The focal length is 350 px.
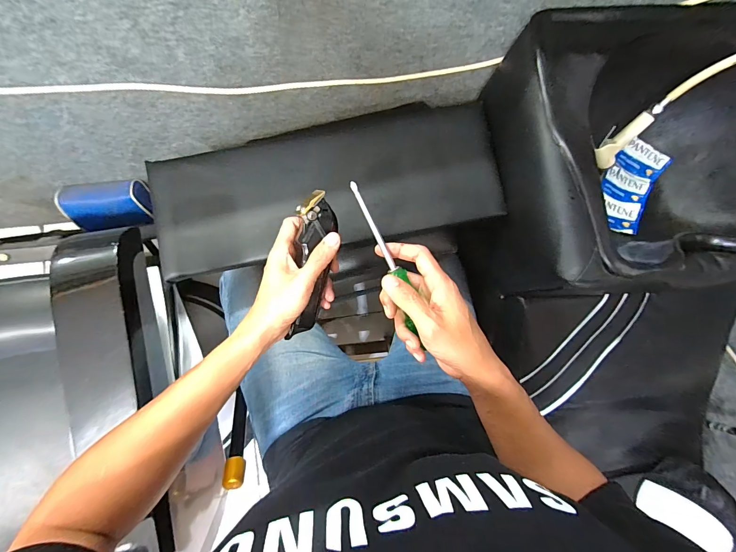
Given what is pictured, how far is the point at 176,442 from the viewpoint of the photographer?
1.172 ft

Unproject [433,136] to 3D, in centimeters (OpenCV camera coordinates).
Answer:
(11.2, -23.7, 58.9)

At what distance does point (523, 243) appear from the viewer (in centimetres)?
59.0

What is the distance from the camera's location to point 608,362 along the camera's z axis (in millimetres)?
726

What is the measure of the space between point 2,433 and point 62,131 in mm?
528

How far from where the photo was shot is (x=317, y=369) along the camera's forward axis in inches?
24.31

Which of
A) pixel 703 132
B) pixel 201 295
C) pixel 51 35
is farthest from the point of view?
pixel 201 295

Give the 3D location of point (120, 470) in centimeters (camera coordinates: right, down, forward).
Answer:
(-23.2, 18.3, 32.7)

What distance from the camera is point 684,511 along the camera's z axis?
675mm

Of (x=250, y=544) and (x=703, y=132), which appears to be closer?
(x=250, y=544)

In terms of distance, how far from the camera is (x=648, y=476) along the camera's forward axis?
0.73 metres

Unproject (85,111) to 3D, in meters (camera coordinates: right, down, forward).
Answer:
(-0.486, -0.283, 0.600)

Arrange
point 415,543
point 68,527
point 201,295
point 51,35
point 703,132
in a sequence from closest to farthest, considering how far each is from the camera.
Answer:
point 415,543 → point 68,527 → point 51,35 → point 703,132 → point 201,295

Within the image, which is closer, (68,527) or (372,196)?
(68,527)

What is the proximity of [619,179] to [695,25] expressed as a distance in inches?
9.78

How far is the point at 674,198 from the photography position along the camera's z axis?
67.4cm

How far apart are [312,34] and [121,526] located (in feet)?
2.08

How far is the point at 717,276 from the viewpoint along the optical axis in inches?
21.33

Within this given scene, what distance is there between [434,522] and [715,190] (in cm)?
76.2

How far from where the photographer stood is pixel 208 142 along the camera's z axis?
2.440 feet

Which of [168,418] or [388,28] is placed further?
[388,28]

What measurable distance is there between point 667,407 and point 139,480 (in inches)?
37.09

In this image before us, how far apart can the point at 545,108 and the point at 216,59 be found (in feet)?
1.61
